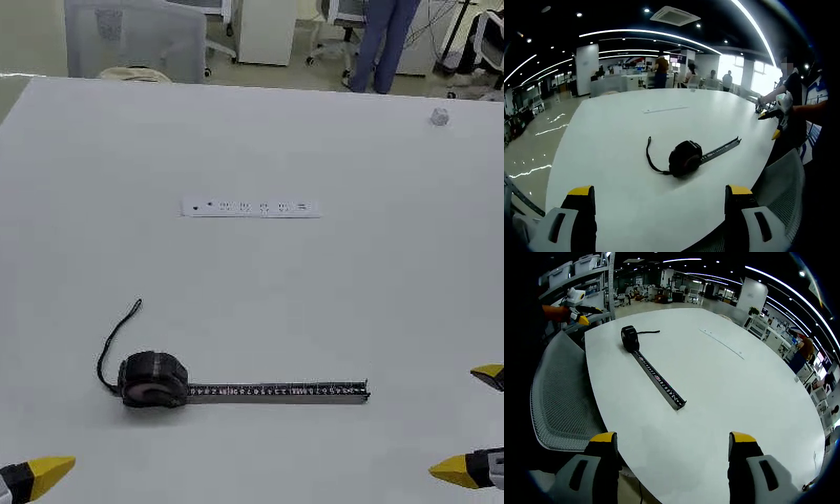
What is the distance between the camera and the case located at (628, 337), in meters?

0.331 m

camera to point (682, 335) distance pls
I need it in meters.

0.497 m

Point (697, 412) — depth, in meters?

0.260 m

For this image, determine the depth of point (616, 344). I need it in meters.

0.403 m

